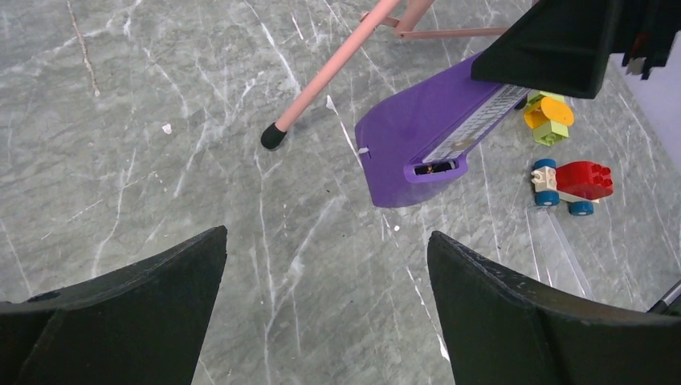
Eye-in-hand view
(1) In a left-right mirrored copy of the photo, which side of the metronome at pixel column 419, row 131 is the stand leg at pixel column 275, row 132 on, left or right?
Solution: right
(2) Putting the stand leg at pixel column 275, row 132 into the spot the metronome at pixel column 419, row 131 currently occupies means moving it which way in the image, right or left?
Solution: right
